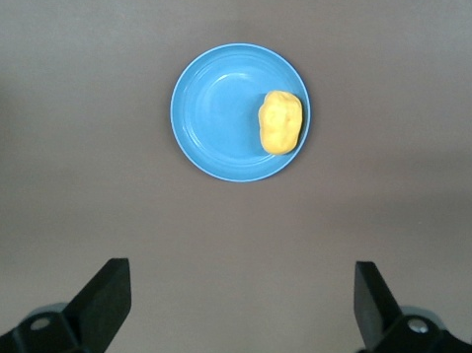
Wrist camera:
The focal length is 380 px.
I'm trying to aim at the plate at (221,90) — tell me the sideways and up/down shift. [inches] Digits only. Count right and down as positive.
(-2.3, -2.9)

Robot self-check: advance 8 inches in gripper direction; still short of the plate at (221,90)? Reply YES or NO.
YES

